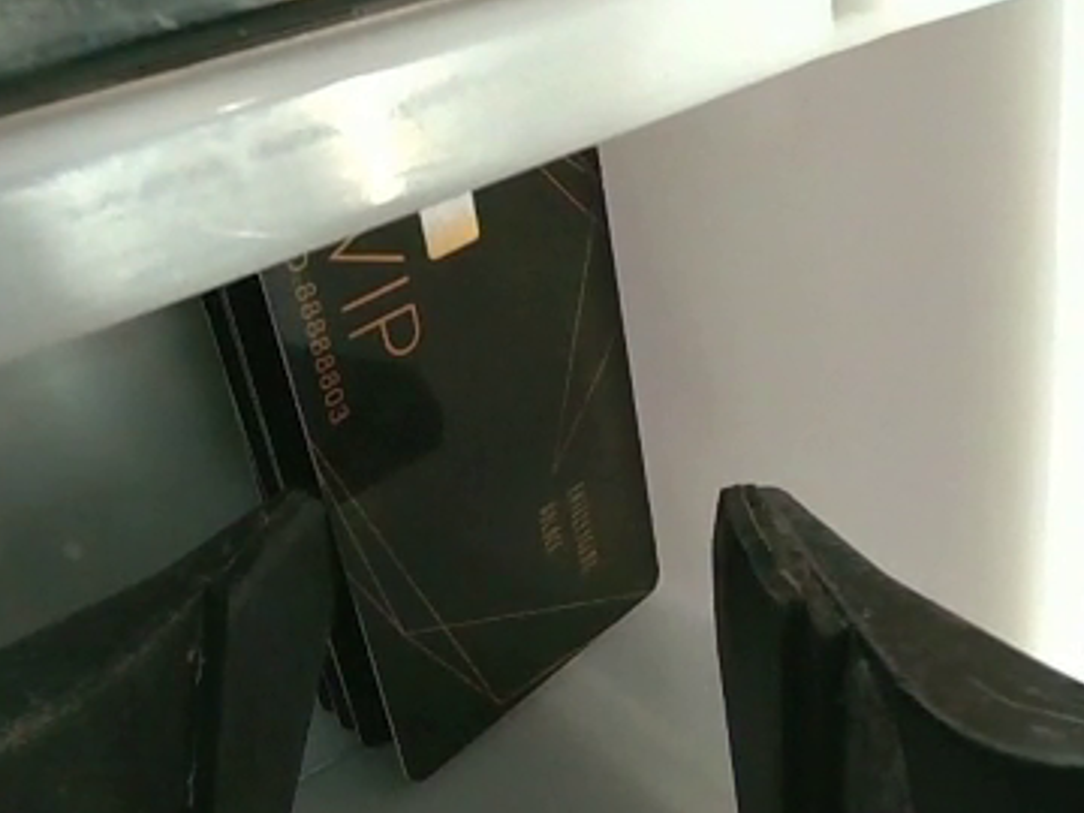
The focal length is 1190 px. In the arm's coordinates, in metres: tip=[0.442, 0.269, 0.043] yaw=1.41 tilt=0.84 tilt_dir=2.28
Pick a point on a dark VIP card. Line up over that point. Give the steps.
Dark VIP card: at (459, 380)
Where the gripper would land: (468, 473)
Offset right in the picture ≈ -0.002 m
Offset up in the picture ≈ 0.013 m
Picture right, in the arm's axes = (cos(yaw), sin(yaw)) = (cos(1.41), sin(1.41)) = (0.160, 0.987)
Picture up, in the arm's axes = (-sin(yaw), cos(yaw)) = (-0.987, 0.160)
Move = offset right × picture right + offset up × picture up = -0.002 × (0.160, 0.987) + 0.013 × (-0.987, 0.160) = (-0.013, 0.000) m
New position = tip + move = (0.442, 0.269) + (-0.013, 0.000) = (0.429, 0.269) m
Distance to move = √((-0.013)² + 0.000²) = 0.013 m
Already lined up (within 0.02 m)? 0.013 < 0.02, so yes
